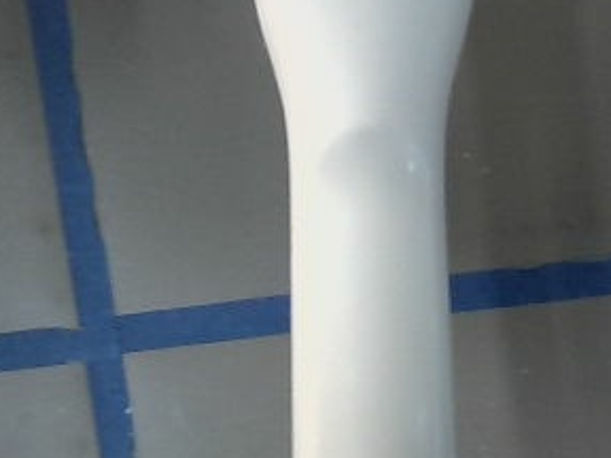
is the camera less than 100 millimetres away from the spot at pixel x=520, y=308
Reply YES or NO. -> NO
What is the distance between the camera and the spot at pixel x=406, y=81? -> 143 millimetres
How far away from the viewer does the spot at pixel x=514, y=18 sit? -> 235 millimetres
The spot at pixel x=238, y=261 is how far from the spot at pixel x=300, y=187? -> 99 millimetres
